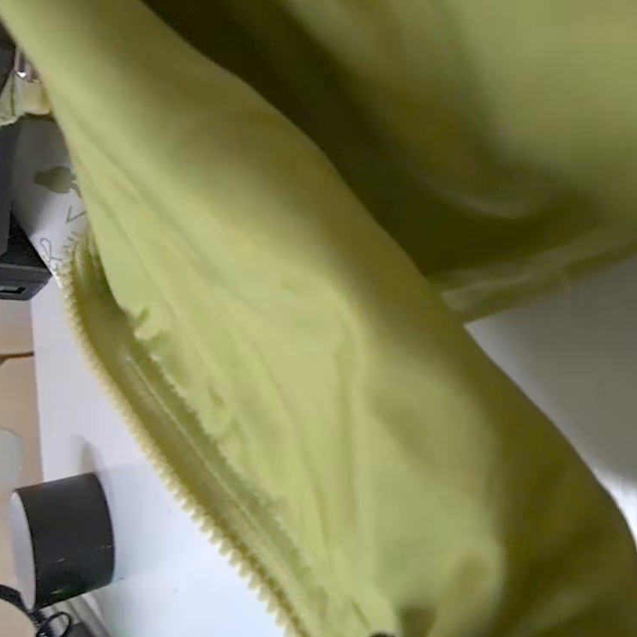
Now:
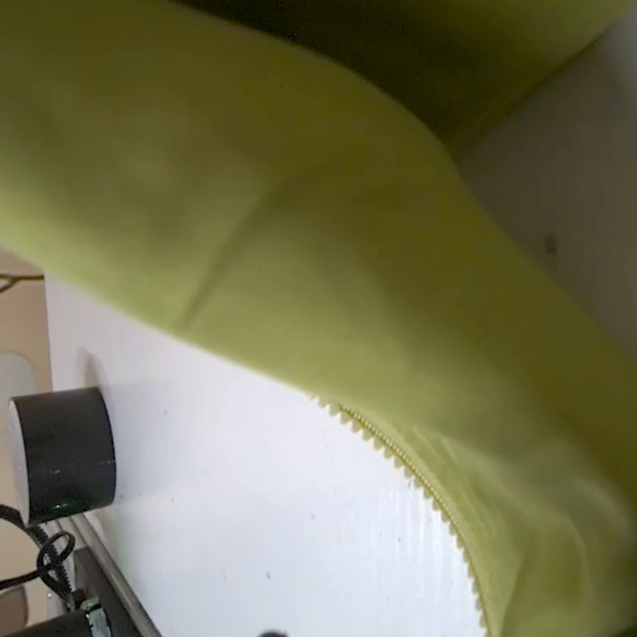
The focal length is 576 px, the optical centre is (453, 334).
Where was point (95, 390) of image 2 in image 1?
[92, 476]
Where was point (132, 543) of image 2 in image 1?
[128, 621]
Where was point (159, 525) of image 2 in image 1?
[154, 601]
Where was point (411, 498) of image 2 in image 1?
hidden
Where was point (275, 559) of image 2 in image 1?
out of view
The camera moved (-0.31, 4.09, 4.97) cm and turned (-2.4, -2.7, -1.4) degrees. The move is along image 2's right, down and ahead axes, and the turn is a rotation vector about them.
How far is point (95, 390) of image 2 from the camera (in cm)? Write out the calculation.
Match in image 1: (92, 476)
Lens distortion: small, but non-square pixels can throw off triangulation
Depth by eye ≈ 41.9 cm
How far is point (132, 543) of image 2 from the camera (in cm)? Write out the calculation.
Match in image 1: (128, 621)
Lens distortion: small, but non-square pixels can throw off triangulation
Depth by eye ≈ 38.2 cm
